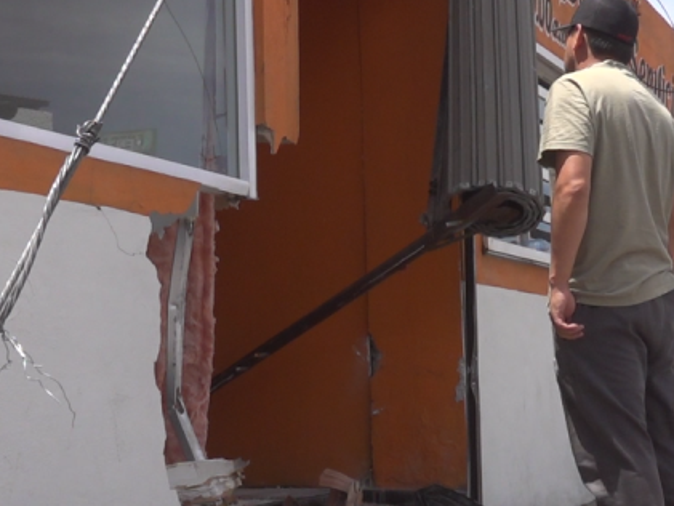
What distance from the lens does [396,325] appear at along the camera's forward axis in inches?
256

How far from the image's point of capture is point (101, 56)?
426cm

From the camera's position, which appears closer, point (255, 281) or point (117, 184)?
point (117, 184)

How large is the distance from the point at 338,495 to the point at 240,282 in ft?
5.09

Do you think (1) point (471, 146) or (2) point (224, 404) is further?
(2) point (224, 404)

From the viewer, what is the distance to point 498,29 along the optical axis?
598 cm

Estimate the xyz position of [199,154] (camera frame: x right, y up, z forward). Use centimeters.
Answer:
(-52, 37, 459)

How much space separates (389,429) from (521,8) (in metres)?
2.29

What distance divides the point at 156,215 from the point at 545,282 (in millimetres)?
3981

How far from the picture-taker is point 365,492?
6296mm

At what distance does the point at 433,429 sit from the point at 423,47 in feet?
6.73

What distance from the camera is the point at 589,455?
3.78m

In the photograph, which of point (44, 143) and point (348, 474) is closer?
point (44, 143)

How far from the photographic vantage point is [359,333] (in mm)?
6590

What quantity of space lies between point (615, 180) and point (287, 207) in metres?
3.17

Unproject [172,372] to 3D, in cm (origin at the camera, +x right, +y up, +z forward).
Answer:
(-59, -43, 437)

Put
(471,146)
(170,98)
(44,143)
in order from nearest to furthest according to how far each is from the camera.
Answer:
(44,143) → (170,98) → (471,146)

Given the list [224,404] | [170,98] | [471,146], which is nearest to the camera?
[170,98]

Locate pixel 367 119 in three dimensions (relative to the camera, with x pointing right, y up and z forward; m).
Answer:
(0.17, 0.73, 6.67)

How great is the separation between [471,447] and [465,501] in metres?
0.37

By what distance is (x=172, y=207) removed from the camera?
4246 mm

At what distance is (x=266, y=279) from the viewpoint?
684 cm

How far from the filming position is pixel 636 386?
377cm
